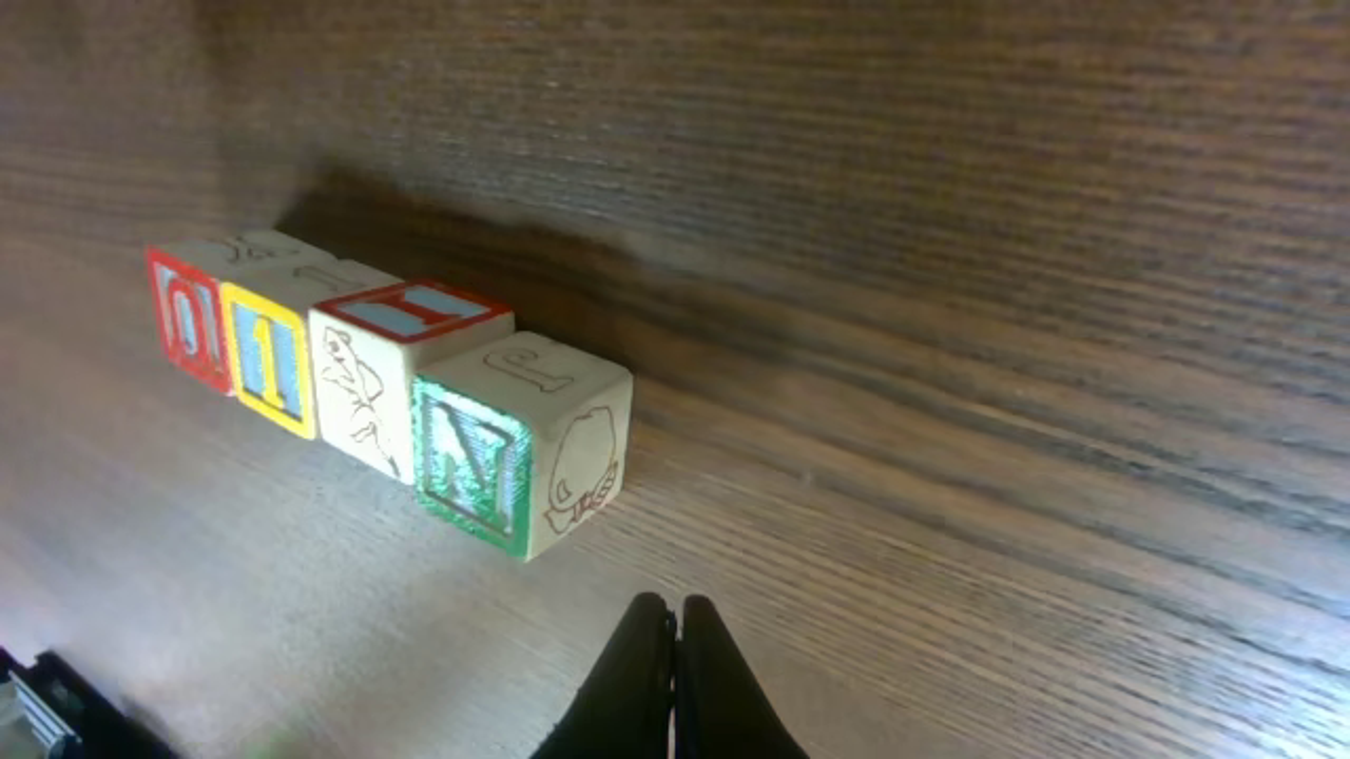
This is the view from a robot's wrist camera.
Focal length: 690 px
The neighbour block at (522,403) appears at a camera distance of five inches.
